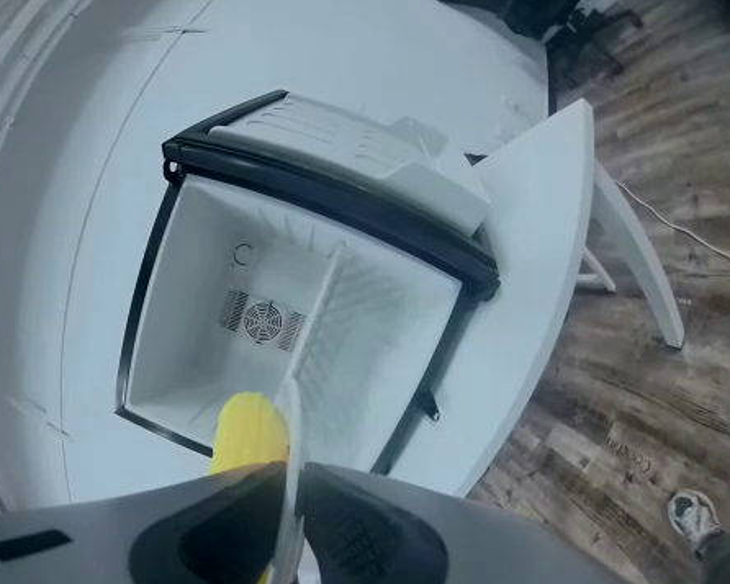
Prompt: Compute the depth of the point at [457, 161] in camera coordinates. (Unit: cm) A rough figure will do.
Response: 46 centimetres

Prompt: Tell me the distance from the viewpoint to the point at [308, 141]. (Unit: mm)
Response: 361 millimetres

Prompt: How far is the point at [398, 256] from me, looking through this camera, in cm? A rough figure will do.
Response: 35 centimetres

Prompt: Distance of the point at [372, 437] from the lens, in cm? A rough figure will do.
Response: 37 centimetres

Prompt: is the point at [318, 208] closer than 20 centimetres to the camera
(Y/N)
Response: N

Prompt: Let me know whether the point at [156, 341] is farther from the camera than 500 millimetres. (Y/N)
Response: N

